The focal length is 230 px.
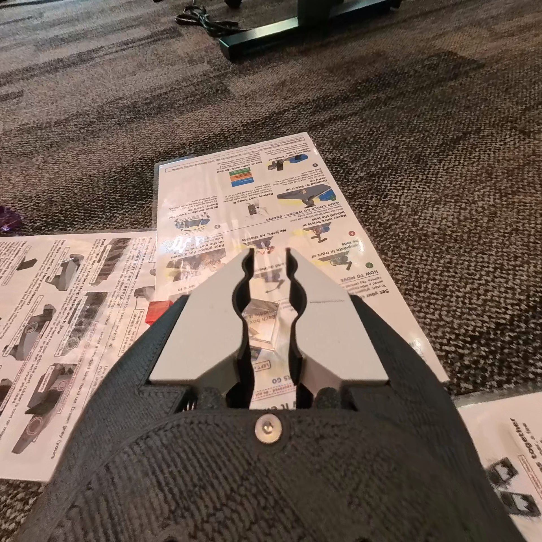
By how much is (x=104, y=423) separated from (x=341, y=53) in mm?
829

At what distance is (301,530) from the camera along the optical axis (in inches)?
1.48

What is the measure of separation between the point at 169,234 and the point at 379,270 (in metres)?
0.290

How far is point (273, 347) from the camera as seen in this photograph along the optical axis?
0.786ft

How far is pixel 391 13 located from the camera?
69.4 centimetres

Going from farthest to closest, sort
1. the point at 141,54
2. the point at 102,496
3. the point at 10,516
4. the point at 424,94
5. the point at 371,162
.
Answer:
1. the point at 141,54
2. the point at 424,94
3. the point at 371,162
4. the point at 10,516
5. the point at 102,496

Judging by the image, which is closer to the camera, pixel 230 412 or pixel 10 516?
pixel 230 412

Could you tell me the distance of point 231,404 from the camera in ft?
0.702

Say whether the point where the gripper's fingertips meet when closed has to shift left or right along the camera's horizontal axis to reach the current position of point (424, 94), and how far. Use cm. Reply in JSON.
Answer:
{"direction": "right", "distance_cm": 30.9}

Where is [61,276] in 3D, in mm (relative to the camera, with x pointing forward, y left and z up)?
(314, 290, -8)

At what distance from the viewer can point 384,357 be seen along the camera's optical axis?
70 mm

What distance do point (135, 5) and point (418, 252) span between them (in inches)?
64.91

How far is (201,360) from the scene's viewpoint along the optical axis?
6.9 cm

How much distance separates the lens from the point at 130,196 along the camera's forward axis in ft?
1.259

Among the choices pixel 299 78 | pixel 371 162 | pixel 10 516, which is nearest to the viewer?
pixel 10 516

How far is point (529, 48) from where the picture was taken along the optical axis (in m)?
0.508

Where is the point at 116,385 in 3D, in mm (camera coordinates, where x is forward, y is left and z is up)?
(62, 42, -32)

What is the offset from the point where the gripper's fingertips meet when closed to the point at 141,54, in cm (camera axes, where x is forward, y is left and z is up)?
(56.8, 41.1, 67.3)

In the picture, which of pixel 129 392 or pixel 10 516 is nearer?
pixel 129 392

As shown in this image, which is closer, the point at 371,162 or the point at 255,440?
the point at 255,440

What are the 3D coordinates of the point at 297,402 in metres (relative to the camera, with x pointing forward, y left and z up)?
(0.212, -0.025, -0.123)

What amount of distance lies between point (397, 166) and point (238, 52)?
580mm

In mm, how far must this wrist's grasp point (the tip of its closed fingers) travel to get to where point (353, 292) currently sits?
150

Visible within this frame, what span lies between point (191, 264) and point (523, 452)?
363mm

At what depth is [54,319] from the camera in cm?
28.1

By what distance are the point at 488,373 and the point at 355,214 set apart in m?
0.222

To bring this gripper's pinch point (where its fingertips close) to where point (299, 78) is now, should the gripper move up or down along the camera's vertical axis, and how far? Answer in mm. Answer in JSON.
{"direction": "up", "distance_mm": 441}
